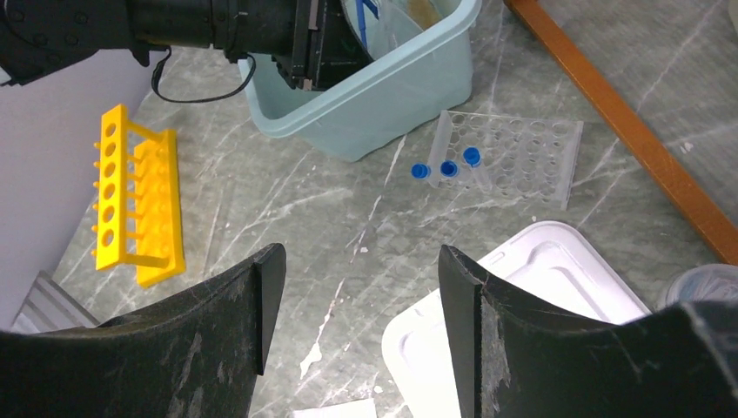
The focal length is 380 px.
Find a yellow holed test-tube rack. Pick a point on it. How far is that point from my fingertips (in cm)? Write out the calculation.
Where the fingertips would meet: pixel (361, 254), depth ≈ 14.9 cm
Yellow holed test-tube rack: pixel (157, 259), depth ≈ 49.6 cm
Forward = object depth − fingertip depth = 49.6 − 14.9 = 34.7 cm
Right of the fingertips ≈ -28.2 cm
Down from the fingertips ≈ 5.0 cm
Distance = √(forward² + right² + down²) = √(34.7² + (-28.2)² + 5.0²) = 45.0 cm
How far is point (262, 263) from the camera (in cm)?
12.1
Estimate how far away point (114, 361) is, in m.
0.053
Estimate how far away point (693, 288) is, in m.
0.258
